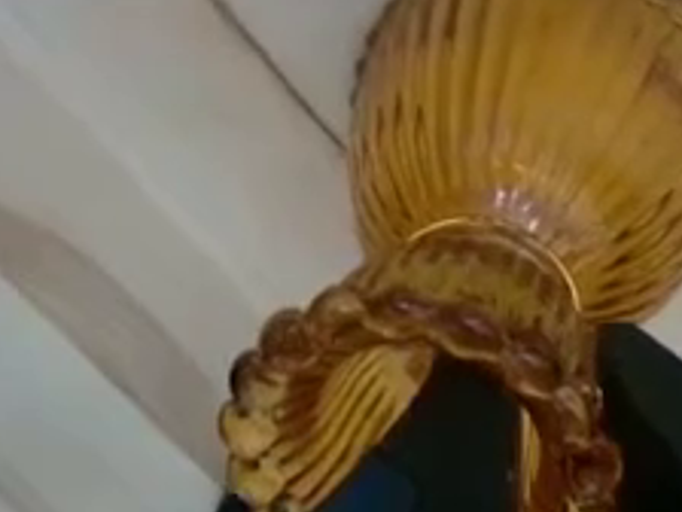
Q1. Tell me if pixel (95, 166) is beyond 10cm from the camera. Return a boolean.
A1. True

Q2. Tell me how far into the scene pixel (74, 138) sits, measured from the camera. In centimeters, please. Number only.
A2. 20

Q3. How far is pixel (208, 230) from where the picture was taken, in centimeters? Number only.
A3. 20

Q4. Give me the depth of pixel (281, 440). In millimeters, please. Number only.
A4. 108

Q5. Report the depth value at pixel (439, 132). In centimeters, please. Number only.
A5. 13

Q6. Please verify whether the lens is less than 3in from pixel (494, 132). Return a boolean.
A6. False

